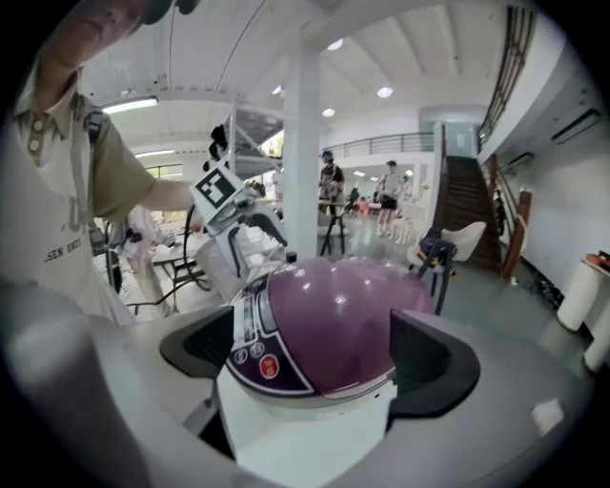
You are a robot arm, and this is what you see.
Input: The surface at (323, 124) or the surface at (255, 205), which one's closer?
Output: The surface at (255, 205).
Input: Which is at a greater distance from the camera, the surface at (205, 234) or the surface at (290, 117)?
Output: The surface at (205, 234).
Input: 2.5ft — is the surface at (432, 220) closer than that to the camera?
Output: No.
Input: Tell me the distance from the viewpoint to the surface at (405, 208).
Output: Around 7.7ft.
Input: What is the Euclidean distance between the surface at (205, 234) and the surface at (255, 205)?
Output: Around 6.2ft.
